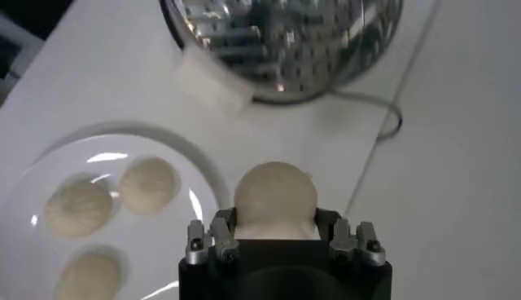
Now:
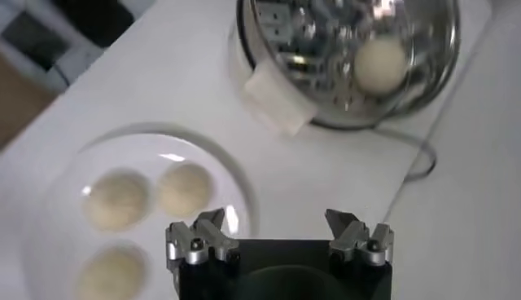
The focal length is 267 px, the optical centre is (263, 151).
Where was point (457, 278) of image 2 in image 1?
out of view
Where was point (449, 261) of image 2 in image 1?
out of view
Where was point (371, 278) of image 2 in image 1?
on the gripper
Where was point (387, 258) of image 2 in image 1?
on the gripper
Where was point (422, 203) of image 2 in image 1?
hidden
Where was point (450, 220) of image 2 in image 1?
hidden
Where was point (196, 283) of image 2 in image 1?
on the gripper
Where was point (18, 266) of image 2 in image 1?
out of view
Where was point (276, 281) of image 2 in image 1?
on the gripper
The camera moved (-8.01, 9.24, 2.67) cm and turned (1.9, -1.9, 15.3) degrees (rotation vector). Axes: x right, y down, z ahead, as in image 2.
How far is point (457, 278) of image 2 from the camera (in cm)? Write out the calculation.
Same point in image 1: out of view, so can't triangulate
Depth ≈ 46.5 cm
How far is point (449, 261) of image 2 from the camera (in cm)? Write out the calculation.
Same point in image 1: out of view, so can't triangulate
Depth ≈ 46.8 cm
